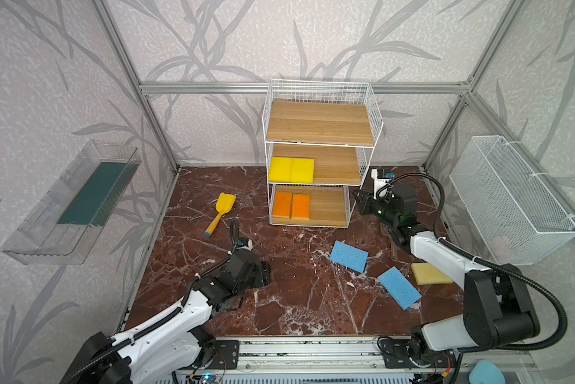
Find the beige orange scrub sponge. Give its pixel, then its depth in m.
(281, 206), 1.060 m
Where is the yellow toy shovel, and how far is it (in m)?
(224, 204), 1.090 m
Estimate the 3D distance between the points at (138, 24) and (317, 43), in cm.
56.1
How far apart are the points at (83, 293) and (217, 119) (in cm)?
73.0
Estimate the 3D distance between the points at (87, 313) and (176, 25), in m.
0.887
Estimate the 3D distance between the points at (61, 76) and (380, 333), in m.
1.111
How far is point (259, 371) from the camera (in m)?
0.734
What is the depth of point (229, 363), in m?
0.733
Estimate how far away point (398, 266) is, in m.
0.924
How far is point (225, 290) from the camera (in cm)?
61.2
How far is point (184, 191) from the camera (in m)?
1.146
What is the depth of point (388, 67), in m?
0.939
